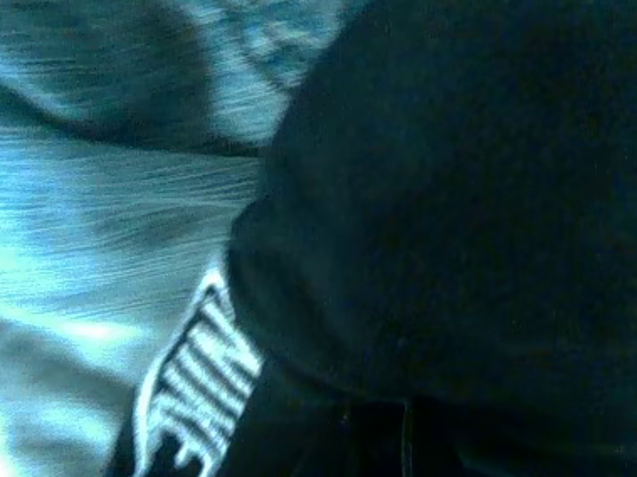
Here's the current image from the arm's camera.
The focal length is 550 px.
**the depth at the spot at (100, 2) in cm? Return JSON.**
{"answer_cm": 12.7}

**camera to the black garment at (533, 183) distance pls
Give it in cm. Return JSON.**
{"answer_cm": 10.3}

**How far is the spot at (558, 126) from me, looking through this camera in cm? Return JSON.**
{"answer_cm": 10.3}

